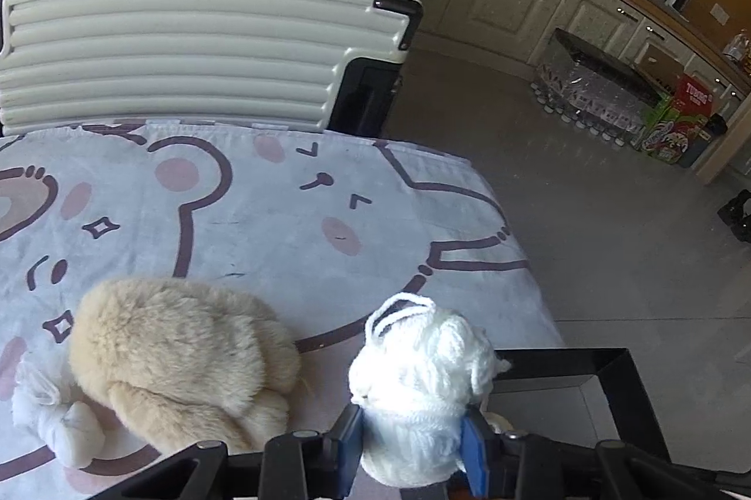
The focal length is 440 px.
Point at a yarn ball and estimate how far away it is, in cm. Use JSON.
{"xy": [428, 385], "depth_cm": 13.6}
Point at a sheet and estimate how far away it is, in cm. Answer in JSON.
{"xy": [272, 215], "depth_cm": 37.7}
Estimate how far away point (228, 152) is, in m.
0.399
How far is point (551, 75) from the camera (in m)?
1.188
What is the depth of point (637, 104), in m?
1.182
